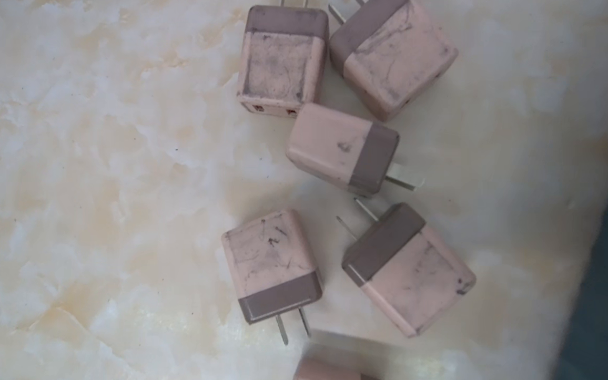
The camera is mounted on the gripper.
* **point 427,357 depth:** 18.3 cm.
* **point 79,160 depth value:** 22.1 cm.
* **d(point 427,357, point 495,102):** 12.5 cm.
